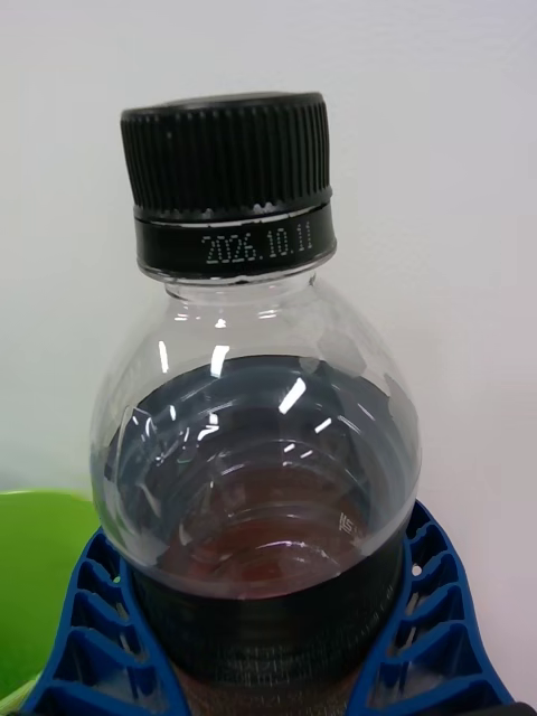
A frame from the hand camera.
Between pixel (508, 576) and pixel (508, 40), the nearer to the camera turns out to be pixel (508, 40).
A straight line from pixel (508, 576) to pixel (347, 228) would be 287 mm long.
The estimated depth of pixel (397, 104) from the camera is 256 mm.
